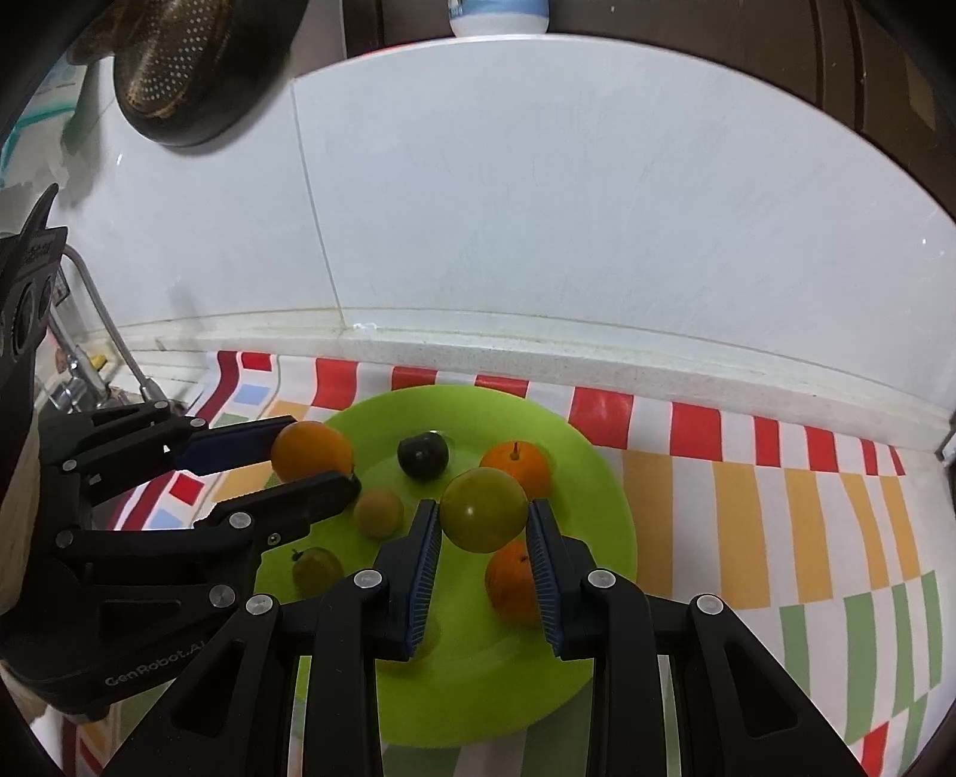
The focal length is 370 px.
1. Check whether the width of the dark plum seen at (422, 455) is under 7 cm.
Yes.
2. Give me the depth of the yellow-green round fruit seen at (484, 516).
The yellow-green round fruit seen at (484, 516) lies at roughly 11.1 cm from the camera.
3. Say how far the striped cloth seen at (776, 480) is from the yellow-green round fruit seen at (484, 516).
The 3D distance between the striped cloth seen at (776, 480) and the yellow-green round fruit seen at (484, 516) comes to 23.5 cm.
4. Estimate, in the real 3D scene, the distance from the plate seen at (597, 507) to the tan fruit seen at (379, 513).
The 3D distance between the plate seen at (597, 507) and the tan fruit seen at (379, 513) comes to 11.8 cm.
